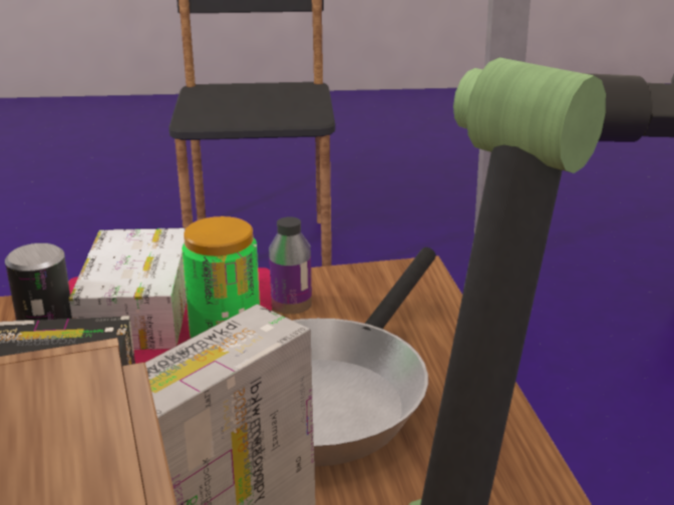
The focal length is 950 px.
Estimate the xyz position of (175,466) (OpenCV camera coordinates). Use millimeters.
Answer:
(-119, 157, 702)

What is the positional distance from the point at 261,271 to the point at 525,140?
0.814 metres

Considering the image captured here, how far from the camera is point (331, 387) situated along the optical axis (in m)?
1.073

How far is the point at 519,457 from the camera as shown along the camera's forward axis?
0.966 meters

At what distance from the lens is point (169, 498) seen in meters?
0.379

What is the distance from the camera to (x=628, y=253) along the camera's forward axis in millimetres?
2842

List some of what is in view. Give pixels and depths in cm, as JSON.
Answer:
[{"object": "can", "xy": [38, 283], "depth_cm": 109.9}, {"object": "jar", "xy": [219, 271], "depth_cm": 109.4}, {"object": "box", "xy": [135, 284], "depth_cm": 114.9}, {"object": "bottle", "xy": [290, 269], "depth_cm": 120.0}]

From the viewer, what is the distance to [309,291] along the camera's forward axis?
48.48 inches

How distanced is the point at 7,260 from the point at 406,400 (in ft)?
1.595

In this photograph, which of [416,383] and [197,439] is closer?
[197,439]

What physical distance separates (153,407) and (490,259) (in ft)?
0.790

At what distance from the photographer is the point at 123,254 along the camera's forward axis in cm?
122.1

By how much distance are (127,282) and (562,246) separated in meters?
1.969

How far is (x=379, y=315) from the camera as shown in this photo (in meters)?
1.128

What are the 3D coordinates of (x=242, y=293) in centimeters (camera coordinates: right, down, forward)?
(-11.1, 4.8, 111.8)

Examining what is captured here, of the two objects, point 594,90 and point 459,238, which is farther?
point 459,238

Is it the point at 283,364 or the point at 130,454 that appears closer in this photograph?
the point at 130,454

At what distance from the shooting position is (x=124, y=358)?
1053 millimetres
